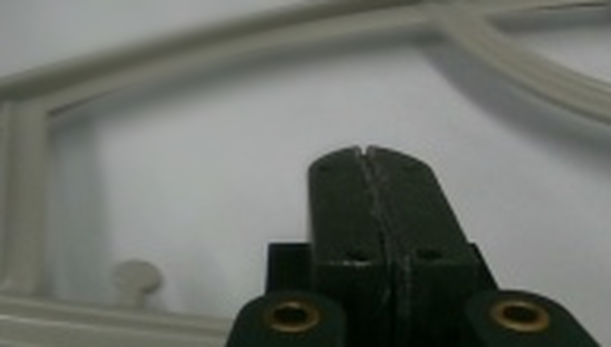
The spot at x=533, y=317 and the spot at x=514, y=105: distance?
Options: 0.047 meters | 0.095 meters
0.095 meters

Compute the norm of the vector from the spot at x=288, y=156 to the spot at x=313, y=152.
0.006 meters

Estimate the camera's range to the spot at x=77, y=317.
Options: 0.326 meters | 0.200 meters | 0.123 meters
0.123 meters

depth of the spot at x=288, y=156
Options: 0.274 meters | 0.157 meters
0.157 meters

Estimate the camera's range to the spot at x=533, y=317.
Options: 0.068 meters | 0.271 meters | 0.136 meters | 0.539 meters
0.068 meters

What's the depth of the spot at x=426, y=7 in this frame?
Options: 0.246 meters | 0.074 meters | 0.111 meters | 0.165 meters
0.165 meters

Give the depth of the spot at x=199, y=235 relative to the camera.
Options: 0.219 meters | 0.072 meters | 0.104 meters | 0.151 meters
0.151 meters

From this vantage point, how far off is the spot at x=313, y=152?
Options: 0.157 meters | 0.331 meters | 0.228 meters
0.157 meters

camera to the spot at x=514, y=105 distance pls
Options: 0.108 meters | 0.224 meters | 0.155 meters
0.155 meters

